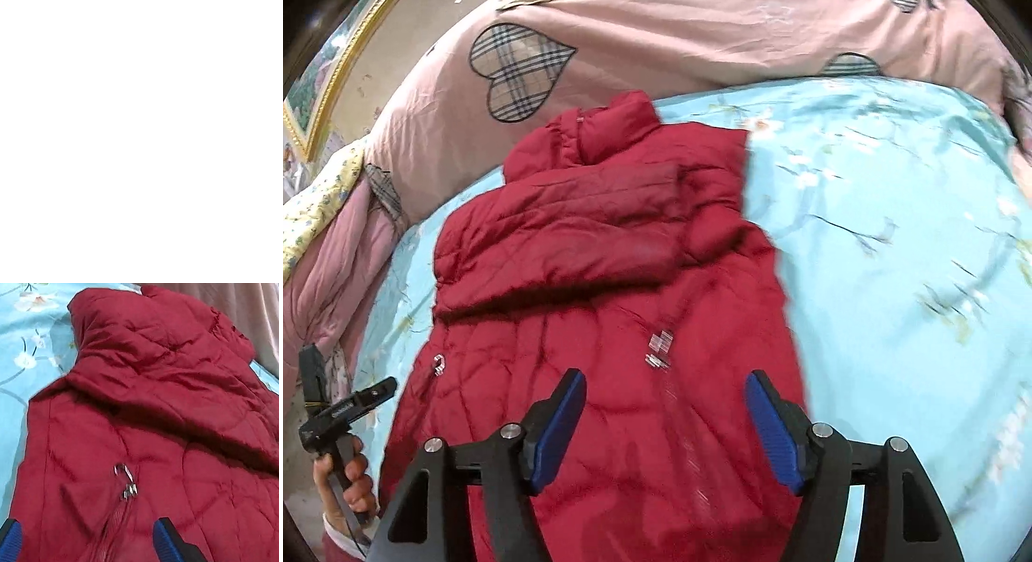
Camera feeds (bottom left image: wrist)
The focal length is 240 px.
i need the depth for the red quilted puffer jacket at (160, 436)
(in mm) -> 241 mm
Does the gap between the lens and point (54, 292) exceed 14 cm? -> yes
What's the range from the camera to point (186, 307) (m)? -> 0.391 m
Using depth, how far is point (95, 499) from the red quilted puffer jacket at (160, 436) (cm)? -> 10.6 cm
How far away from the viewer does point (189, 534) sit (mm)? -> 196 mm
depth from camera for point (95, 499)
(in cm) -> 15.8 cm
